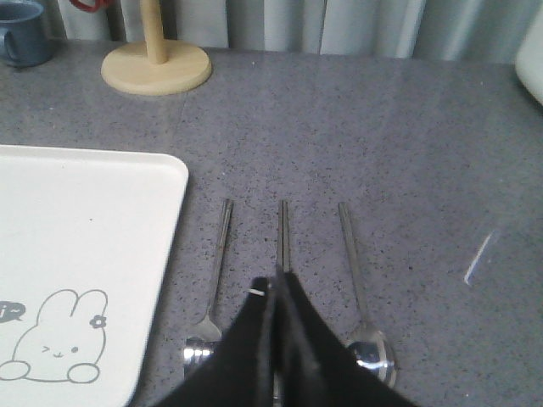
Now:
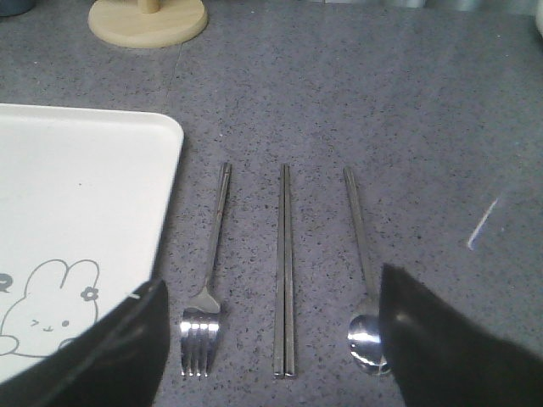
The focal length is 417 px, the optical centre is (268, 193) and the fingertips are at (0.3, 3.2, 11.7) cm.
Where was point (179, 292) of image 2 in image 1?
[183, 319]
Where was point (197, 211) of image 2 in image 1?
[200, 244]
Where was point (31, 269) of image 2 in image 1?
[43, 298]
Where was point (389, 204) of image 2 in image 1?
[381, 237]
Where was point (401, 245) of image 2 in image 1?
[394, 275]
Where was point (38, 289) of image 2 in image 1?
[50, 317]
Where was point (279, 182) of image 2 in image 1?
[278, 217]
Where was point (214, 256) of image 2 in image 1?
[217, 286]
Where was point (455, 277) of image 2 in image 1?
[445, 306]
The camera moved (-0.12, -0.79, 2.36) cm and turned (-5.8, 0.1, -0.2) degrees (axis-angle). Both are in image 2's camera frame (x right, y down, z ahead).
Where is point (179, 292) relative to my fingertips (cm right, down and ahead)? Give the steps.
Match in image 1: (183, 319)
Lens distortion: small
Corrected for the turn = (183, 319) rotated by (5.8, -0.1, 0.2) degrees = (184, 274)
Parallax in y = 274 - 292 = -18 px
Pixels from centre = 274 - 193 = 81 px
Depth = (focal length * move down - pixels from centre * move ahead) / parallax = (417 * (-0.79) - 81 * 2.36) / (-18) = (-329.43 - 191.16) / (-18) = -520.59 / (-18) = 28.9 cm
Right of the camera = (x - centre x) * depth / focal length = (179 - 268) * 28.9 / 417 = -6.2 cm
Down from the camera = (y - centre y) * depth / focal length = (292 - 193) * 28.9 / 417 = 6.9 cm
From the fingertips = (right, down, depth) - fingertips = (-6.2, 6.9, 28.9) - (0.3, 3.2, 11.7) = (-6.5, 3.7, 17.2) cm
Between the fingers? no
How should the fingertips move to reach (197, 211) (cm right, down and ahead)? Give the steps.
Match in image 1: (200, 244)
Lens distortion: small
Corrected for the turn = (200, 244) rotated by (5.8, -0.1, 0.2) degrees = (200, 201)
Parallax in y = 201 - 211 = -10 px
Pixels from centre = 201 - 193 = 8 px
Depth = (focal length * move down - pixels from centre * move ahead) / parallax = (417 * (-0.79) - 8 * 2.36) / (-10) = (-329.43 - 18.88) / (-10) = -348.31 / (-10) = 34.8 cm
Right of the camera = (x - centre x) * depth / focal length = (197 - 268) * 34.8 / 417 = -5.9 cm
Down from the camera = (y - centre y) * depth / focal length = (211 - 193) * 34.8 / 417 = 1.5 cm
From the fingertips = (right, down, depth) - fingertips = (-5.9, 1.5, 34.8) - (0.3, 3.2, 11.7) = (-6.2, -1.7, 23.1) cm
Between the fingers? no
